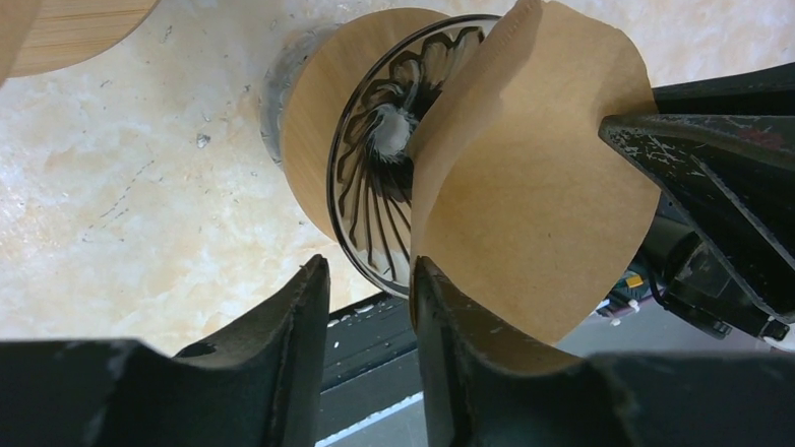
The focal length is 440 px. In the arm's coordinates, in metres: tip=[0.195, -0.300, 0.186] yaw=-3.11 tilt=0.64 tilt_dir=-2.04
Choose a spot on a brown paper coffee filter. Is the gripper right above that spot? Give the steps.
Brown paper coffee filter: pixel (533, 207)
Going straight down, the gripper lands at: (359, 253)
Offset right in the image ≈ 0.074 m
Offset up in the image ≈ 0.011 m
Image right, in the arm's axes = (cos(yaw), sin(yaw)) = (cos(-3.11), sin(-3.11)) = (-1.000, -0.032)
Image up, in the arm's axes = (-sin(yaw), cos(yaw)) = (0.032, -1.000)
Move = offset right × image right + offset up × image up = 0.074 × (-1.000, -0.032) + 0.011 × (0.032, -1.000) = (-0.074, -0.013) m
Target = tip + move = (0.195, -0.300) + (-0.074, -0.013) = (0.121, -0.313) m
Distance to move = √((-0.074)² + (-0.013)²) = 0.075 m
Lined up (within 0.02 m)? 0.075 ≥ 0.02, so no
